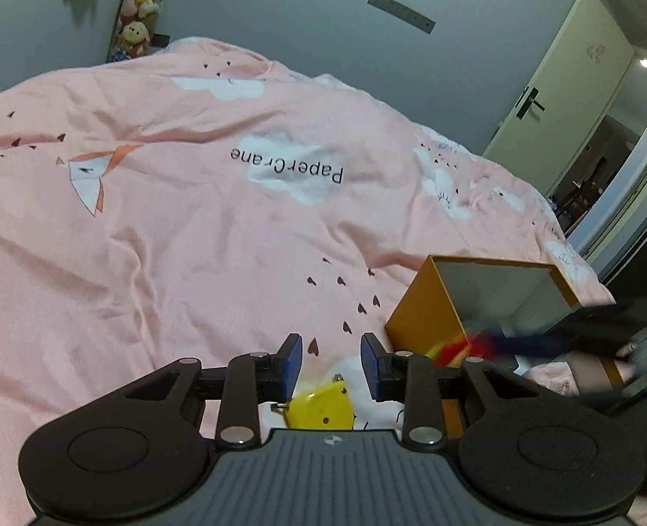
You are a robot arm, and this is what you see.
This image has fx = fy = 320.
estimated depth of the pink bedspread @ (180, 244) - 28.9 centimetres.
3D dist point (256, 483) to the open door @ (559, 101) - 253.7 centimetres.
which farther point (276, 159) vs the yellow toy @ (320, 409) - Point (276, 159).
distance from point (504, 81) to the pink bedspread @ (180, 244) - 223.3 centimetres.
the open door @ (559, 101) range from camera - 157.3 centimetres.
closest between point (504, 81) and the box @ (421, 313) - The box @ (421, 313).
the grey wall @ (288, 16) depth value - 146.4 centimetres.
